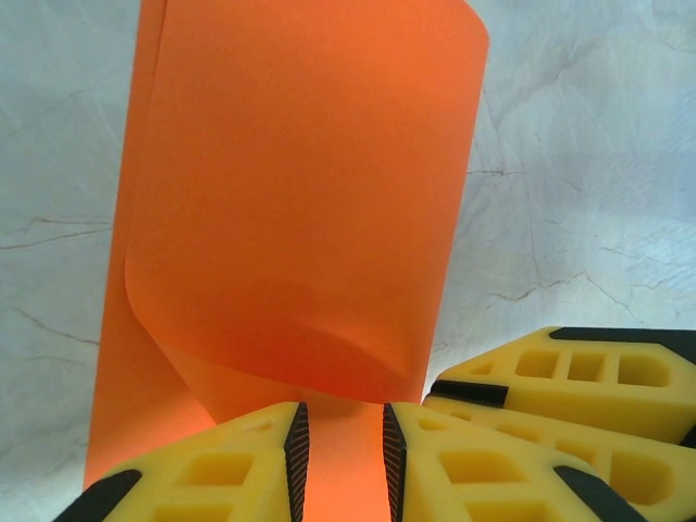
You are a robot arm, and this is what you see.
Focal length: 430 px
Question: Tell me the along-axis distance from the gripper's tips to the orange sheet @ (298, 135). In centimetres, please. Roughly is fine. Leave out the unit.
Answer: 4

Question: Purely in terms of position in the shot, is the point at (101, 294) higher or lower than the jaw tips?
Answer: higher

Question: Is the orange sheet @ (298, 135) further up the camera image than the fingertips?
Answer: yes

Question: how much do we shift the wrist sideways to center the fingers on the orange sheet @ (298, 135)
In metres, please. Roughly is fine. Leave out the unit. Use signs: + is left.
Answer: 0.01

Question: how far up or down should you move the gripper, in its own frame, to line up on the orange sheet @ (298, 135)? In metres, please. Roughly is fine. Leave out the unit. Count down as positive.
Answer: -0.05

